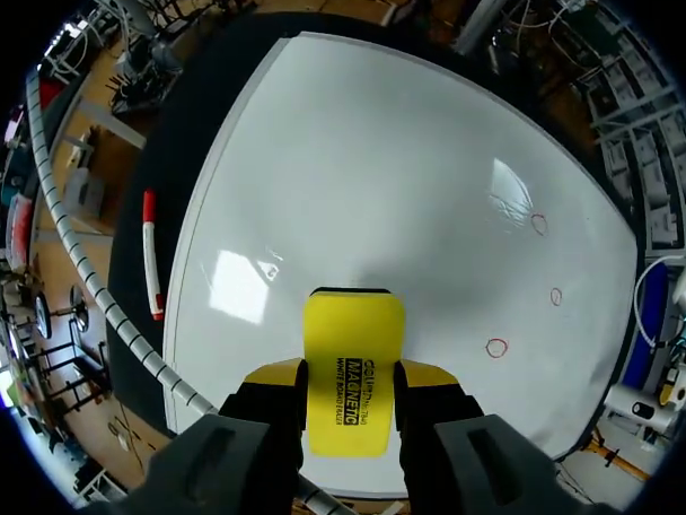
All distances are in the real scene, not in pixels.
Prompt: How far apart, point to point, are the spot at (211, 398) and the spot at (246, 190)?
Response: 22.5 cm

Prompt: i need the depth for the spot at (223, 204)
Response: 20.5 cm

Prompt: If I drew a straight line from the spot at (309, 127) to the spot at (265, 360), how long would it be?
Response: 23.0 cm

Prompt: Determine the distance from the spot at (458, 243) to the spot at (223, 204).
Response: 23.0 cm

Prompt: What's the depth to the spot at (182, 291)?
Response: 20.2 cm

